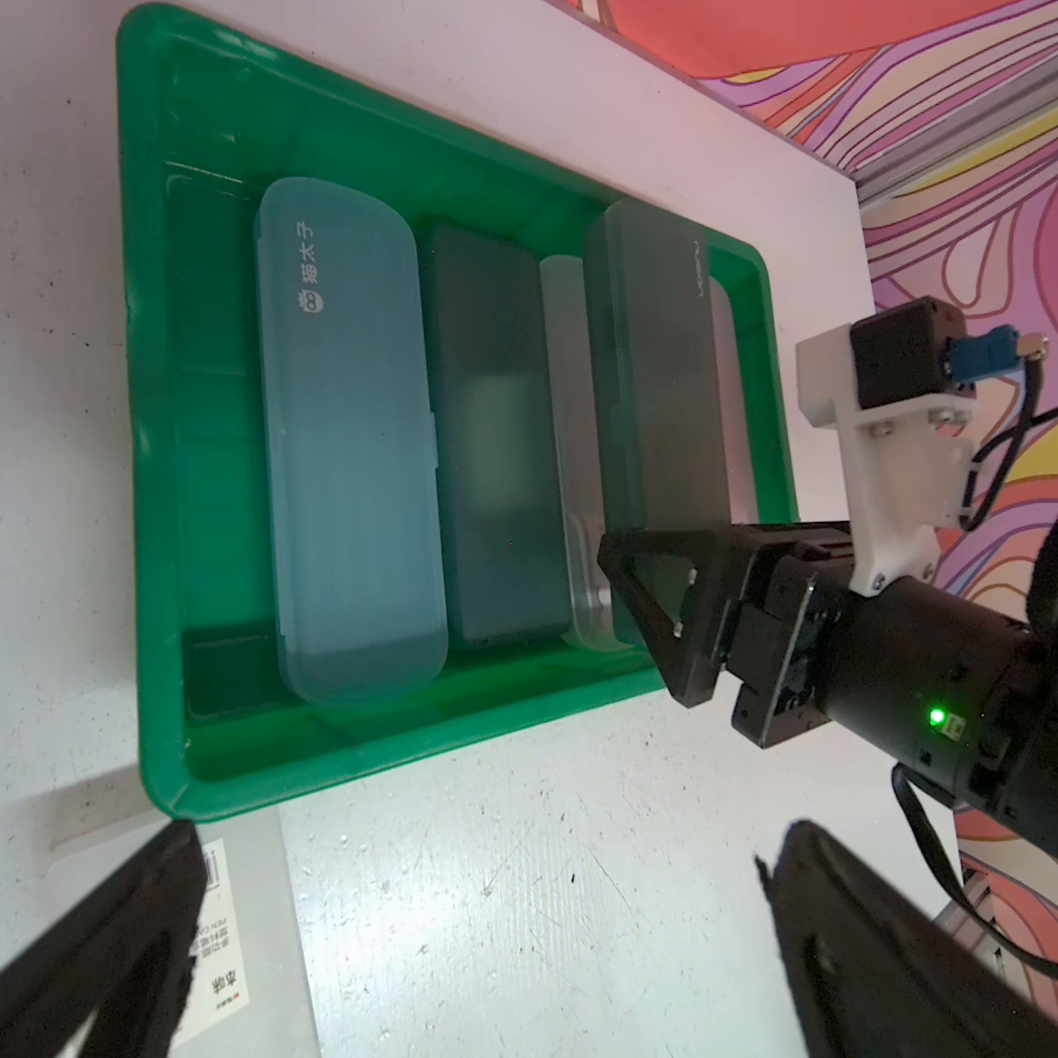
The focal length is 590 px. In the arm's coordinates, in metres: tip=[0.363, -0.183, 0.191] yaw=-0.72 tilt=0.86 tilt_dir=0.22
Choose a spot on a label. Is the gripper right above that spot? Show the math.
Label: pixel (216, 949)
Spot straight below the gripper: (270, 746)
Error right in the image: about -0.007 m
Error up in the image: about -0.065 m
Image right, in the arm's axes = (cos(yaw), sin(yaw)) = (cos(-0.72), sin(-0.72)) = (0.752, -0.659)
Image up, in the arm's axes = (-sin(yaw), cos(yaw)) = (0.659, 0.752)
Move = error right * image right + error up * image up = -0.007 * (0.752, -0.659) + (-0.065) * (0.659, 0.752) = (-0.048, -0.044) m
Target = tip + move = (0.363, -0.183) + (-0.048, -0.044) = (0.315, -0.227) m
Length of the move = sqrt((-0.048)^2 + (-0.044)^2) = 0.065 m
Lined up (within 0.02 m)? 0.065 >= 0.02, so no
